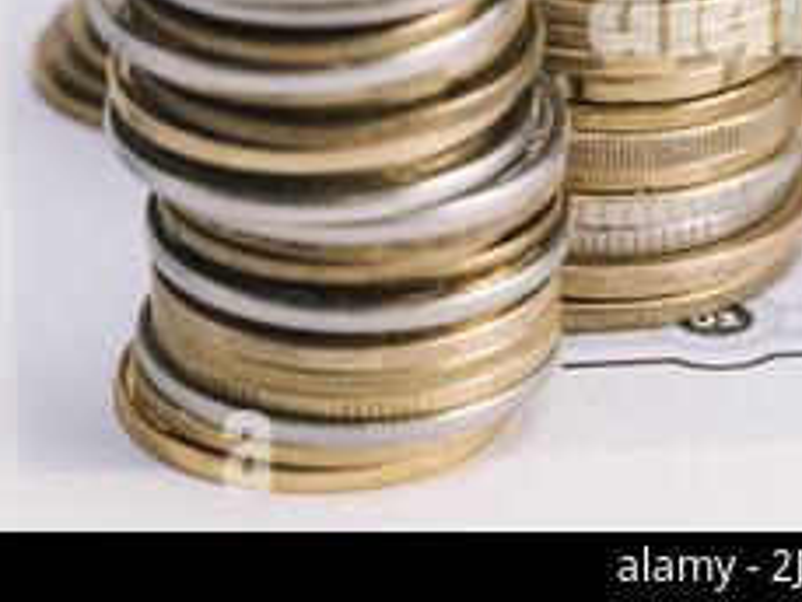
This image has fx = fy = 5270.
1. At what distance from the camera does the stack of gold coin at (327,117) appear (cm)? Just the number.
28.7
2. distance from camera to the silver coin at (271,78) (cm)? Just the number.
28.4
3. What's the camera depth reading for the point at (106,313) (cm)? Just the number.
31.7
4. Check whether the distance from the camera to the point at (344,162) is below 60 centimetres. Write 1 for yes and 0 for no.
1
5. At what distance from the camera does the point at (758,64) appear (cm)? Just the number.
31.7
6. Can you tell how far the point at (337,376) is from the camera (cm)? Just the number.
29.6
